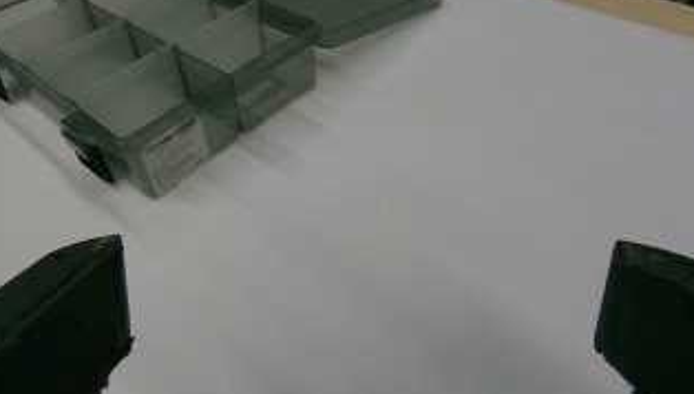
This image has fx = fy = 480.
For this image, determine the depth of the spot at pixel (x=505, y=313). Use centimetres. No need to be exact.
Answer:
Estimated at 20 centimetres.
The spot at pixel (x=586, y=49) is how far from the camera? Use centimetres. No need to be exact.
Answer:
I'd estimate 32 centimetres.
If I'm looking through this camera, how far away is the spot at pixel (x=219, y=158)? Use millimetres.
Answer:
The camera is 260 millimetres from the spot at pixel (x=219, y=158).
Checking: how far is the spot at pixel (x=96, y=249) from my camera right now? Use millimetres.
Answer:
77 millimetres or so.
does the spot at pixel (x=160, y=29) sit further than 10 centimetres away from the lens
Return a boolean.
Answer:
true
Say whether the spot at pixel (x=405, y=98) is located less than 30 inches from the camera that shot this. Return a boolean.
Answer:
true
